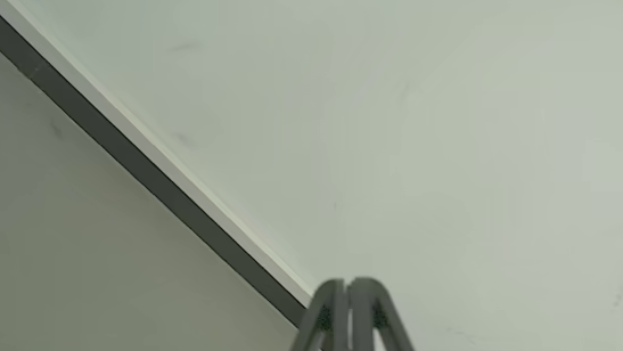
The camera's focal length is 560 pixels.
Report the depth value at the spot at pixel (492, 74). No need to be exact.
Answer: 649 mm
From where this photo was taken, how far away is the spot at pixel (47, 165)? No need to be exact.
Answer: 691 mm
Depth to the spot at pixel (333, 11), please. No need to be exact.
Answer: 650 mm
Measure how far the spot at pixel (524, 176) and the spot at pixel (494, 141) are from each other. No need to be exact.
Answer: 62 mm
